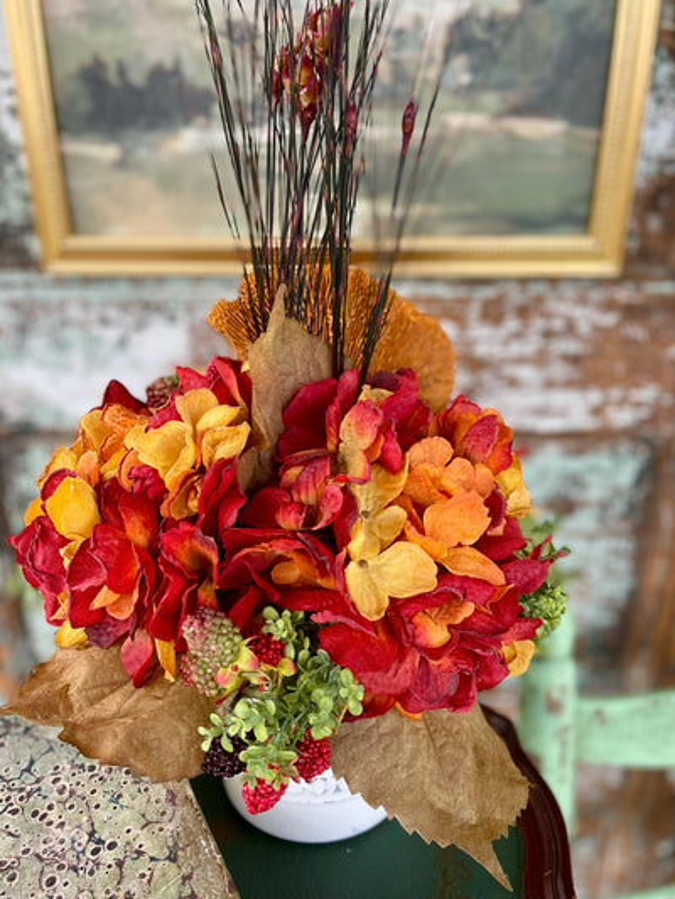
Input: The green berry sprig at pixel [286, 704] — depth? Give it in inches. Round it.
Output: 24 inches.
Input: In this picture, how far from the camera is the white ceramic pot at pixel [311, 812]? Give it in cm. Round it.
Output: 70 centimetres.
